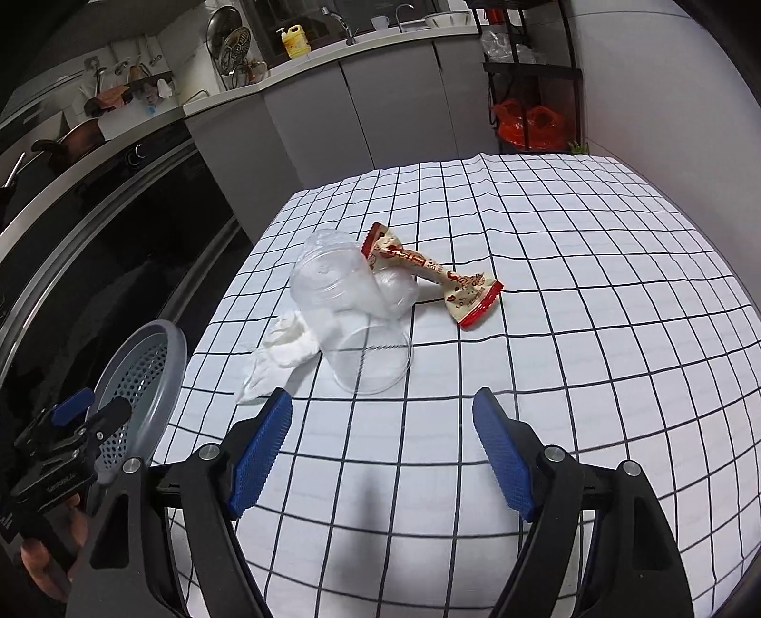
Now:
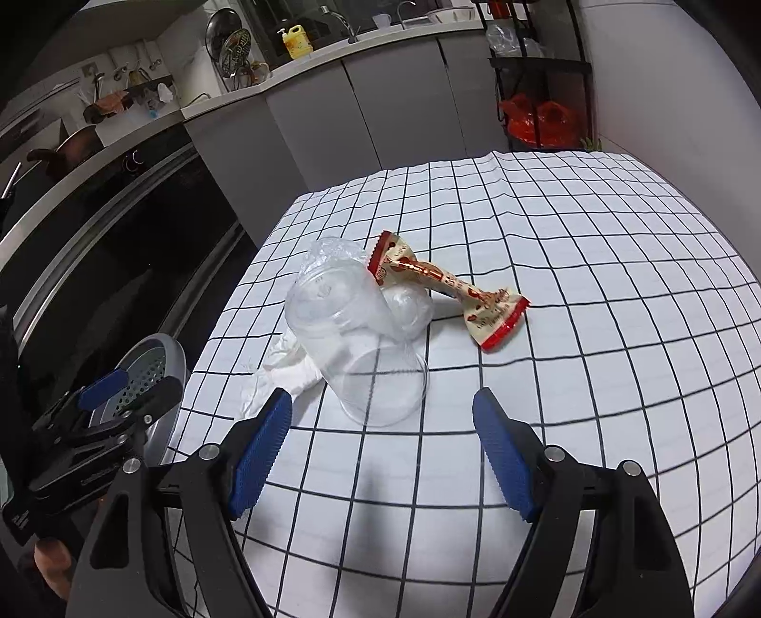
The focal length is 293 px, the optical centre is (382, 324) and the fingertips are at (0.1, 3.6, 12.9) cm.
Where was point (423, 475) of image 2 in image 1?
[407, 435]
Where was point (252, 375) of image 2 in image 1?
[251, 353]
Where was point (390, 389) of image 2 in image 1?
[378, 360]
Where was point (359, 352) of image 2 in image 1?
[351, 331]
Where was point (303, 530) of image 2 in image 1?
[297, 492]
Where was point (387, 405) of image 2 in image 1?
[375, 374]
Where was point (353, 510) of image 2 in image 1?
[344, 470]
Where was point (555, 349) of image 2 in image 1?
[527, 327]
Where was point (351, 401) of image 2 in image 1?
[343, 373]
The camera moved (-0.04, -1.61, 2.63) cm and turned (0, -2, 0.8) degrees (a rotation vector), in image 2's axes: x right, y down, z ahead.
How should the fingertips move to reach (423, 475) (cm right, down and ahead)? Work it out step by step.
Same point in image 1: (407, 435)
Lens distortion: too large to triangulate
Depth by eye ≈ 15.8 cm
Right of the camera ≈ 2.4 cm
Down from the camera ≈ 9.0 cm
Offset = (right, down, depth) - fingertips = (2.4, 9.0, 15.8) - (0.1, 3.6, 12.9) = (2.3, 5.4, 2.9) cm
Would closing now pinch that exact spot? no
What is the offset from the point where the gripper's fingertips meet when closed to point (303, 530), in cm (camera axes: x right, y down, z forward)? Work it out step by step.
Same point in image 1: (297, 492)
Lens distortion: too large to triangulate
Depth by eye ≈ 15.1 cm
Right of the camera ≈ -5.2 cm
Down from the camera ≈ 13.4 cm
Offset = (right, down, depth) - fingertips = (-5.2, 13.4, 15.1) - (0.1, 3.6, 12.9) = (-5.3, 9.8, 2.2) cm
Would closing now pinch that exact spot? no
